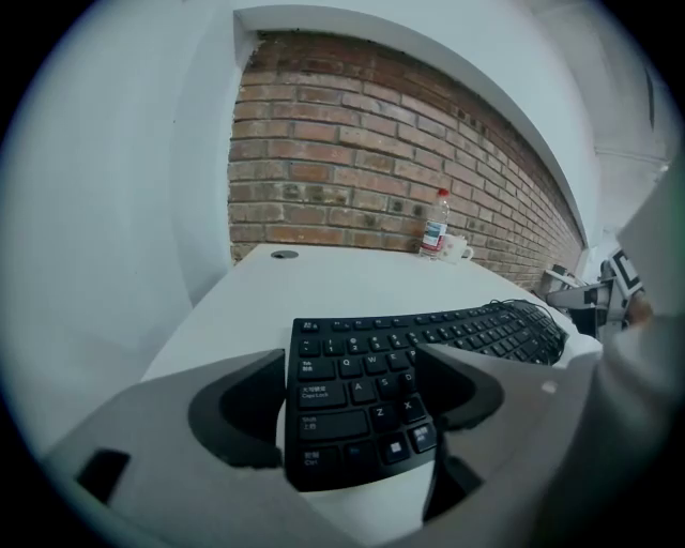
Q: Distance of the spot at (393, 346) from the lens, in meters? Return JSON.
A: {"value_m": 0.130}
Q: Compare the depth of the spot at (291, 152) and the spot at (234, 280); which is closer to the camera? Return JSON.
A: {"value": "spot at (234, 280)"}
Q: What's the distance to the spot at (307, 392) from the camera position, in meters? Return JSON.
A: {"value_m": 0.089}
Q: Tell me the distance from the camera to the spot at (211, 200). I need it in meters. Return JSON.
A: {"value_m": 0.310}
Q: Check whether the distance from the camera to the spot at (324, 402) is below 0.04 m. Return JSON.
A: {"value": false}
Q: please estimate depth for the spot at (375, 315)
I need it in meters. Return JSON.
A: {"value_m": 0.215}
Q: Not the pixel distance, the real one: how far is the spot at (393, 346) from the spot at (211, 200), in meters? Return JSON.
A: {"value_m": 0.477}
